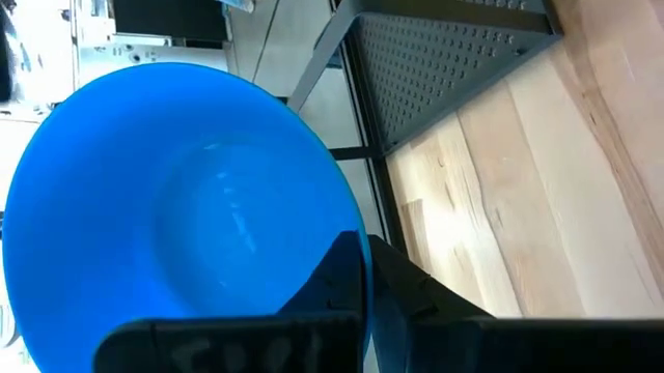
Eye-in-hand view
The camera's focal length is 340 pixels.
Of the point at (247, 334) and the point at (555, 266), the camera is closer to the point at (247, 334).
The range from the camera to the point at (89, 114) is 11 cm.
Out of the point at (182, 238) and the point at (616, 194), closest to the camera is the point at (182, 238).
